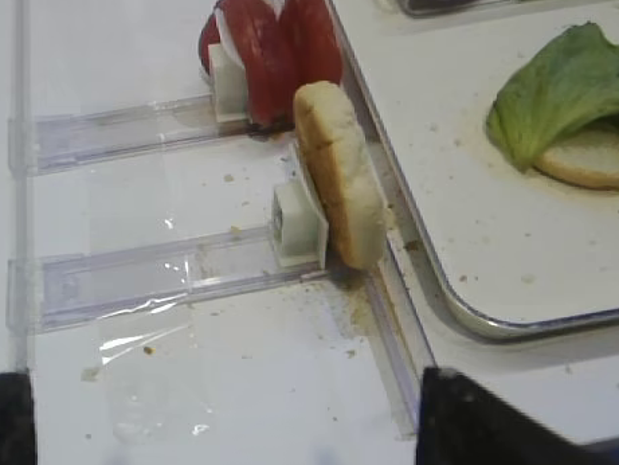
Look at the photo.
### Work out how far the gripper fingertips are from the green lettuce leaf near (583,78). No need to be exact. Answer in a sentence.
The distance from the fingertips to the green lettuce leaf near (583,78) is 31 cm.

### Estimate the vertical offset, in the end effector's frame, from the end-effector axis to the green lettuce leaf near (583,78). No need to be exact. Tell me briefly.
Shift 3 cm up.

